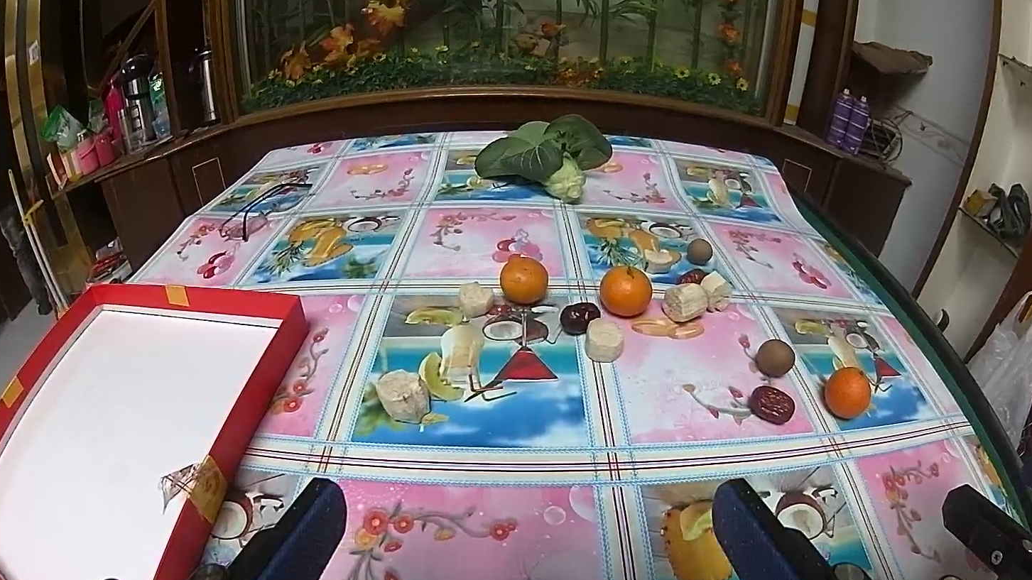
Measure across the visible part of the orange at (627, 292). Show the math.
Real size: about 3.6 cm
Edge pixels: (599, 283), (650, 300)
Size in the image = sqrt((650 - 599)^2 + (300 - 283)^2) = 54 px
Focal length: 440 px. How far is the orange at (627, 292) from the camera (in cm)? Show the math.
Distance from the camera = focal length * real size / size in the image = 440 * 3.6 / 54 = 29.3 cm
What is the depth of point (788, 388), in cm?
25.1
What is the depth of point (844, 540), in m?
0.170
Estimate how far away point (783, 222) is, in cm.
45.9
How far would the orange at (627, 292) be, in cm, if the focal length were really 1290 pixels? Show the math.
Distance from the camera = focal length * real size / size in the image = 1290 * 3.6 / 54 = 86.0 cm
